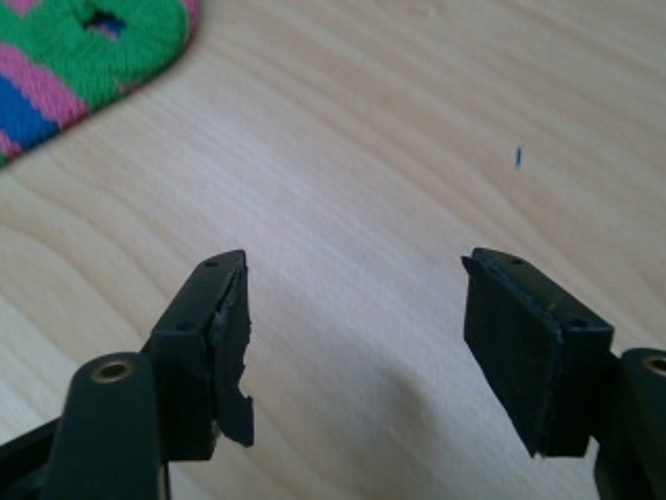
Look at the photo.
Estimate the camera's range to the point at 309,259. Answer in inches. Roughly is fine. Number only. 6
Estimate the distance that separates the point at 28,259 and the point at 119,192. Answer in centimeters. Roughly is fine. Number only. 4
